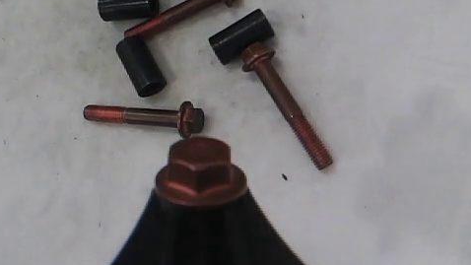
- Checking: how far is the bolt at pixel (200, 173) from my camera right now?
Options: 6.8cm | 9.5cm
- 9.5cm
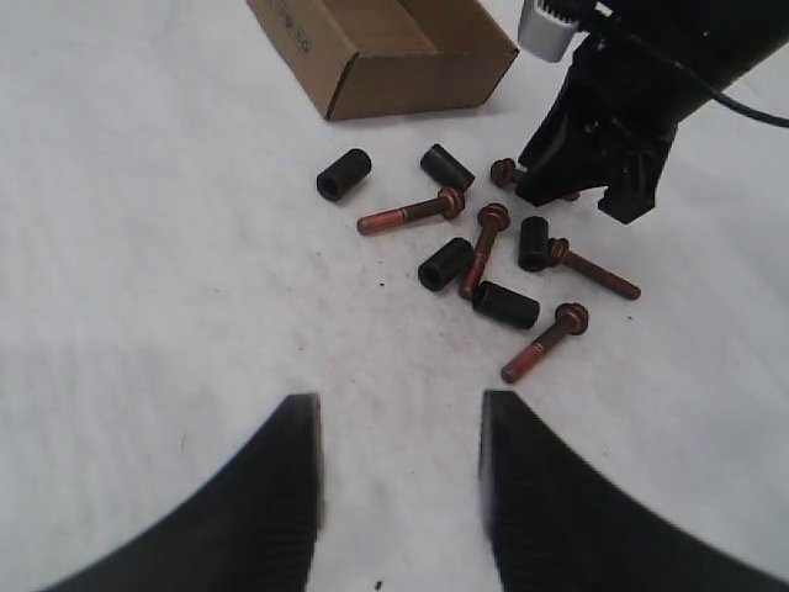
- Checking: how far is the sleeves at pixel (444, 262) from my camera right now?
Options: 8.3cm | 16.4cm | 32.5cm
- 32.5cm
